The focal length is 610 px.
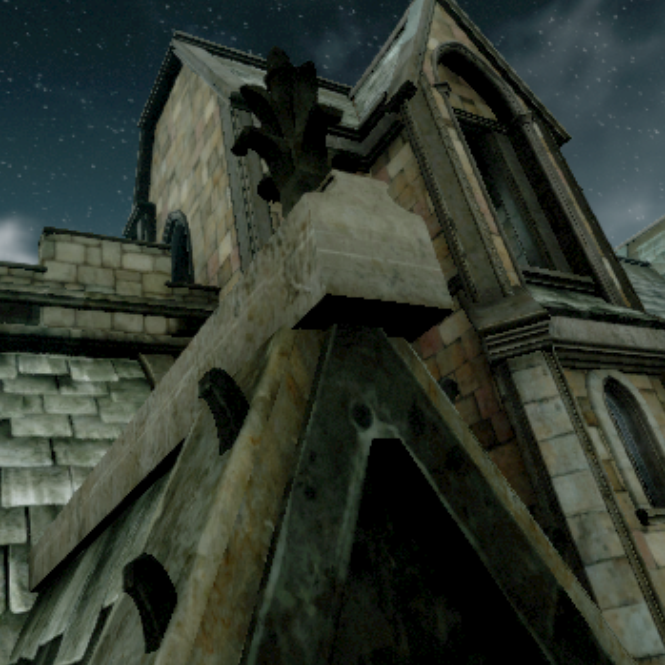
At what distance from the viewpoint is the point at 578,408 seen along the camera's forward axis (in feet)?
27.1

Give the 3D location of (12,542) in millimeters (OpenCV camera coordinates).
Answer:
(-2920, 1870, 5619)

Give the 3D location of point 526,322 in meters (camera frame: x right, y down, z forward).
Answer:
(2.54, -0.18, 8.26)

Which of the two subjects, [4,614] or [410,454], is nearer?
[410,454]

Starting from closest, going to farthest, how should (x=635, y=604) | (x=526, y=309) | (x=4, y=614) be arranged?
(x=4, y=614), (x=635, y=604), (x=526, y=309)

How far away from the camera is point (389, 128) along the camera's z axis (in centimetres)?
1153

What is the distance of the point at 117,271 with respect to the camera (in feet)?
33.8

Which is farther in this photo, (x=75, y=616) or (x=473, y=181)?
(x=473, y=181)

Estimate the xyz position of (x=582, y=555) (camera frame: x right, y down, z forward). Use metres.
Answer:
(2.81, 2.47, 7.51)

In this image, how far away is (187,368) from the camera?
2425mm

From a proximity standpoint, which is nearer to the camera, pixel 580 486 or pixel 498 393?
pixel 580 486

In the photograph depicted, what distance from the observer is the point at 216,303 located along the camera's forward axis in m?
11.1

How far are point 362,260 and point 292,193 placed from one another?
0.48 metres

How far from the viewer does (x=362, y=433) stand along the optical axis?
5.30ft

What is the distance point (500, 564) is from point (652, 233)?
3816 cm

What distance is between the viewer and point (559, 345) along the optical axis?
9131mm

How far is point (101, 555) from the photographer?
316 cm

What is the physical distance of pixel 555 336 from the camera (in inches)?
359

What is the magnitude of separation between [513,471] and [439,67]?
9.01m

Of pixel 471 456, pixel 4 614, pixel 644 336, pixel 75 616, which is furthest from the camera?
pixel 644 336

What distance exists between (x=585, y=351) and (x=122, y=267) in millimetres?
7644

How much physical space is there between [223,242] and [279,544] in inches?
407

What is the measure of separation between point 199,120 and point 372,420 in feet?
42.7
